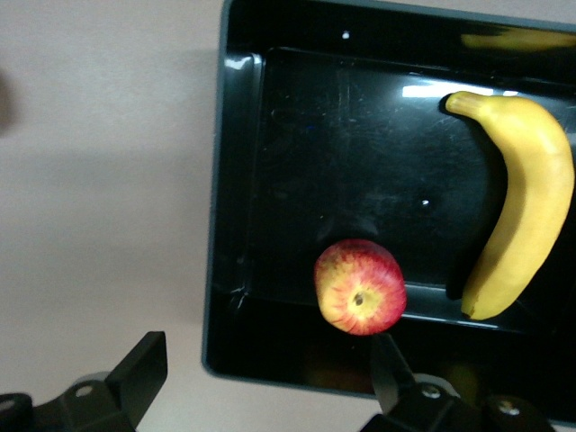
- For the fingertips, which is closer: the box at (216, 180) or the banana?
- The box.
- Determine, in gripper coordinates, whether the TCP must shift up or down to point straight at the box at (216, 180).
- Up.
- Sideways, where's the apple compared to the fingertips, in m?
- 0.061m right.
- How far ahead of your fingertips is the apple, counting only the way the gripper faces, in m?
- 0.092m.
